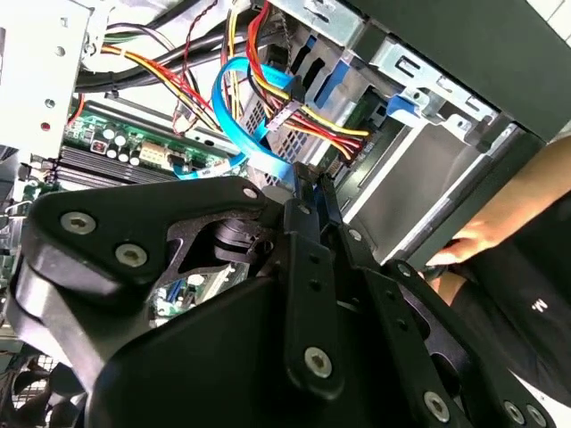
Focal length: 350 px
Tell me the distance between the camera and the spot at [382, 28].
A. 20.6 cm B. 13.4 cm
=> B
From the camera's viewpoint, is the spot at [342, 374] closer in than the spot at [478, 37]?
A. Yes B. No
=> A
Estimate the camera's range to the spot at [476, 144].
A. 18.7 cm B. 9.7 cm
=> A
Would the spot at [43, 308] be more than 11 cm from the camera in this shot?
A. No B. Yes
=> A
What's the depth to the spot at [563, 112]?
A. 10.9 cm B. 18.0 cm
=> B
